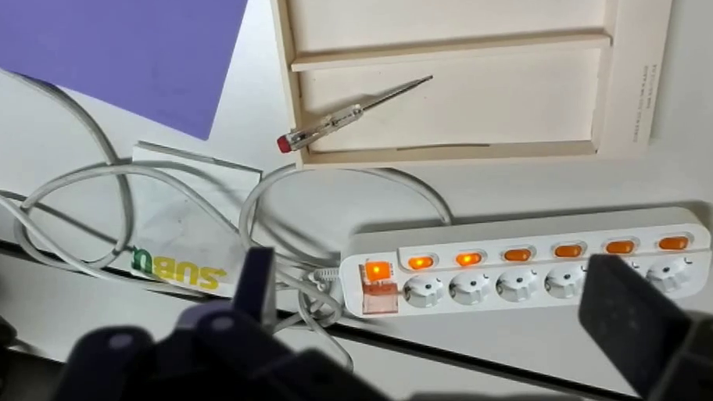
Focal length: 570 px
The point at 71,206 — depth?
58.3 centimeters.
Camera-to-point at 553,236 range?
50.4 centimeters.
How far does the point at 319,363 lie from the point of view of this shot?
9.5 centimeters.
